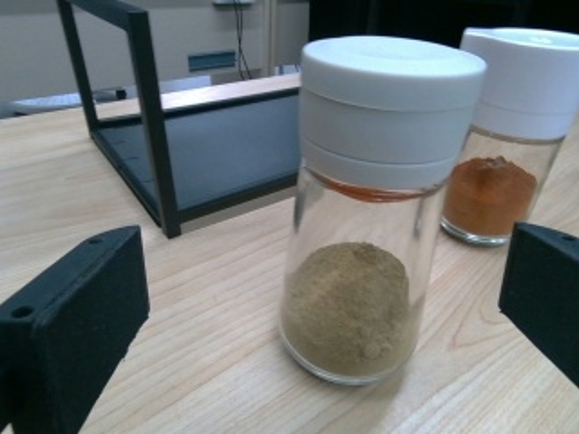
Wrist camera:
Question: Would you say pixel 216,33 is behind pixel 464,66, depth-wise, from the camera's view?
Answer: Yes.

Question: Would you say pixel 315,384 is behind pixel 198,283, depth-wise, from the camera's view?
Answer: No.

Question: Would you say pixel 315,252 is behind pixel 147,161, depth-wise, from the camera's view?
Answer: No.

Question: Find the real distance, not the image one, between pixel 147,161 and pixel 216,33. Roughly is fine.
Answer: 140 cm.

